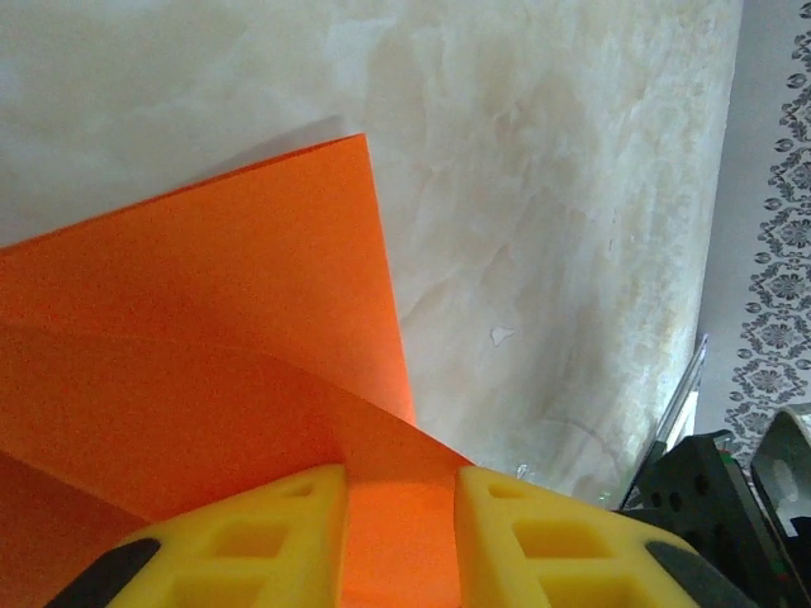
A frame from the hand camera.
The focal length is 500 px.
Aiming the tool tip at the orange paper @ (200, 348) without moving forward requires 0.031 meters to the left and 0.033 meters up.
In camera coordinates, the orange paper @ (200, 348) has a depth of 0.077 meters.
